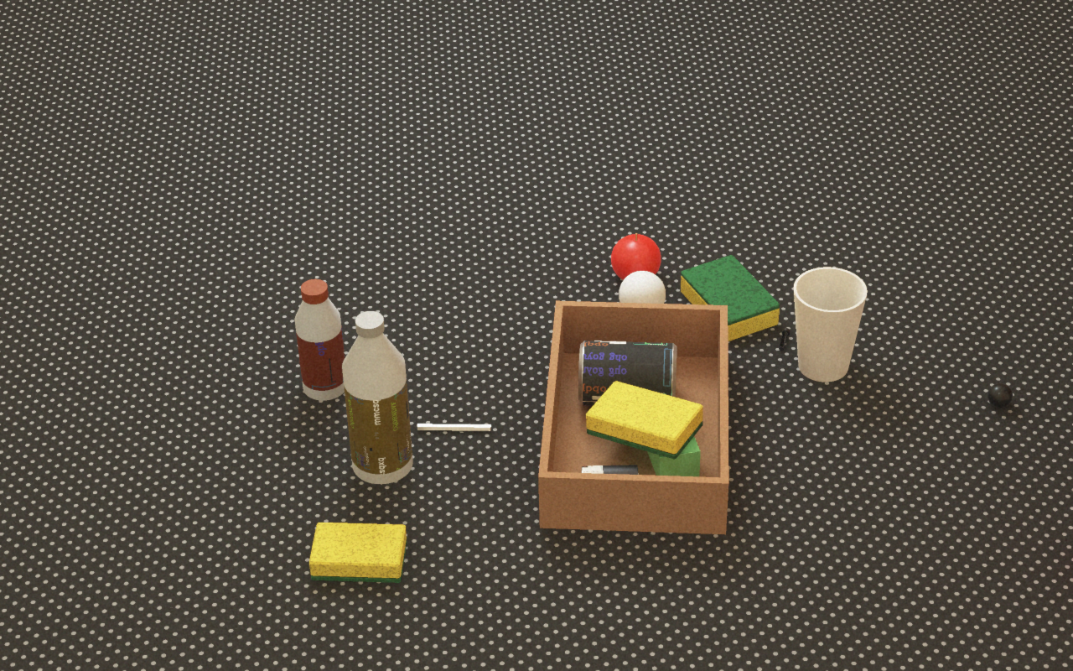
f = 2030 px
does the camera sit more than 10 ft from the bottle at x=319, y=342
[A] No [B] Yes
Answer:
[A]
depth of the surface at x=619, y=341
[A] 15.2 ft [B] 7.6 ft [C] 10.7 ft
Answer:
[B]
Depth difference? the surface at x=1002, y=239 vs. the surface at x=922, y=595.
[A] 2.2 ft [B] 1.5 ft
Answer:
[B]
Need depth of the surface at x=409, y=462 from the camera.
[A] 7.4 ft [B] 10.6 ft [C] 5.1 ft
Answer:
[A]
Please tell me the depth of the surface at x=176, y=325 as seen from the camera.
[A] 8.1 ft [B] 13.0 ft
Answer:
[A]
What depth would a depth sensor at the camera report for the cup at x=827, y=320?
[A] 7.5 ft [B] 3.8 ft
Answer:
[A]
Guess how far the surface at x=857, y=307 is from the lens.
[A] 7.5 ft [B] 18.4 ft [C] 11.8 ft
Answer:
[A]
